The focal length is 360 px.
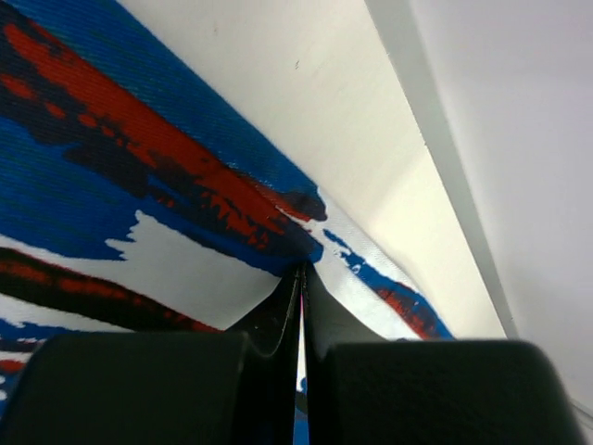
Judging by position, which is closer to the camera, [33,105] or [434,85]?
[33,105]

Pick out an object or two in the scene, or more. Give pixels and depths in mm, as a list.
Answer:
- metal rail [445, 158]: 203 mm

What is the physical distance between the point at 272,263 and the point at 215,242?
0.088 feet

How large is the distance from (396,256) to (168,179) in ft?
0.430

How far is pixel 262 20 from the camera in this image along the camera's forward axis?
10.1 centimetres

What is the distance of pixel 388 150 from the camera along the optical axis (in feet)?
0.521

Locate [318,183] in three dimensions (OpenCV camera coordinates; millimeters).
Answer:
(6, -15, 137)

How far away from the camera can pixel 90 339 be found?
0.034 metres

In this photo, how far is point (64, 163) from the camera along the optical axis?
83 mm

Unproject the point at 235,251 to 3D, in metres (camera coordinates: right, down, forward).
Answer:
(-0.022, 0.009, 0.123)

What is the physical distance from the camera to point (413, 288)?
0.216 metres

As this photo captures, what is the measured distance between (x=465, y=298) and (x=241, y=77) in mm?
257

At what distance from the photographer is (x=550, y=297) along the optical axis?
0.318 metres

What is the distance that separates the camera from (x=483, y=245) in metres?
0.291

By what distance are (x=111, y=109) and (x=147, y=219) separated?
30mm

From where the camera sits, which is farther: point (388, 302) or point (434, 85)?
point (388, 302)

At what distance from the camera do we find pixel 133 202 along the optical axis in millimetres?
96
